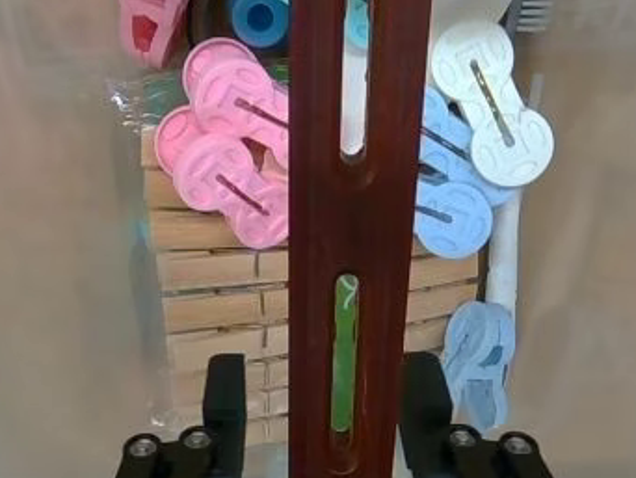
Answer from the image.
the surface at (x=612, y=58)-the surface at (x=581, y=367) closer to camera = the surface at (x=612, y=58)
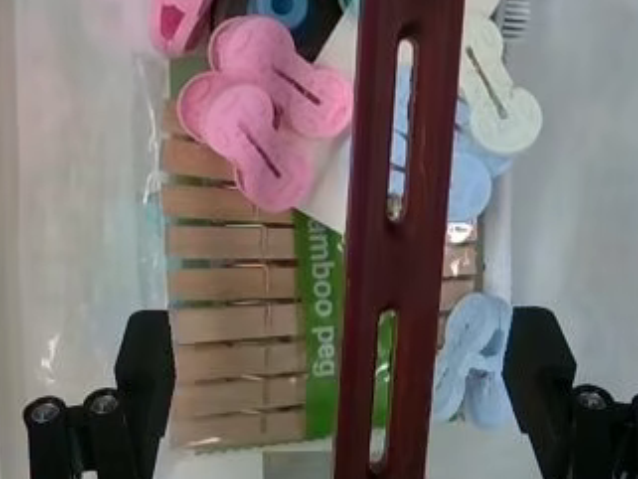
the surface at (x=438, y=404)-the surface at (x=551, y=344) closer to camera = the surface at (x=551, y=344)
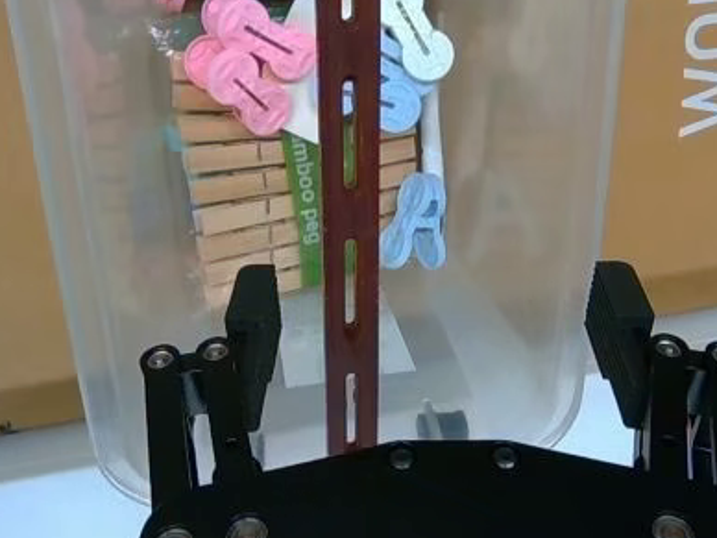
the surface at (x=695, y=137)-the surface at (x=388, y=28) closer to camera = the surface at (x=388, y=28)
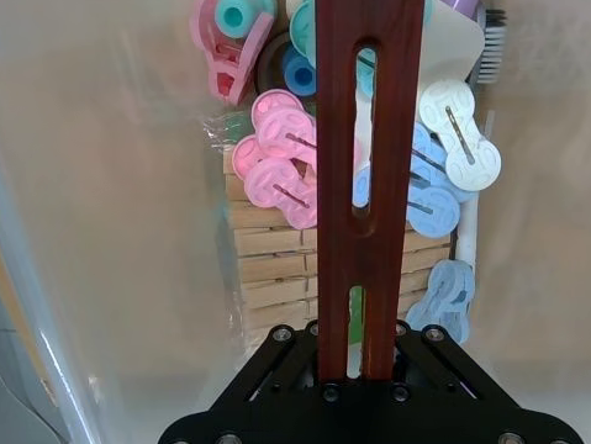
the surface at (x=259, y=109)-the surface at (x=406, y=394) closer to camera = the surface at (x=406, y=394)
